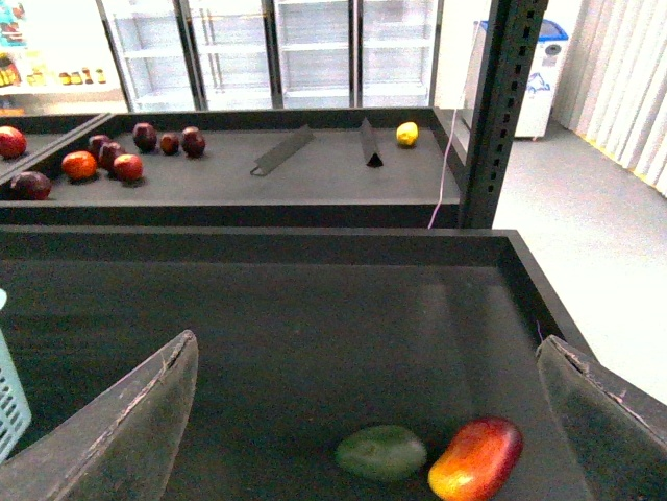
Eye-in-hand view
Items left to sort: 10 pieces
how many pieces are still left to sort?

There are 10 pieces left to sort.

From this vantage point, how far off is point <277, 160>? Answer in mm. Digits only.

1247

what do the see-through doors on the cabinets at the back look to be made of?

They look like clear glass.

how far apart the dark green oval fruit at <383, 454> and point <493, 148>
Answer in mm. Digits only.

520

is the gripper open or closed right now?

The gripper is open.

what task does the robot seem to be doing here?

Picking up fruit or vegetables

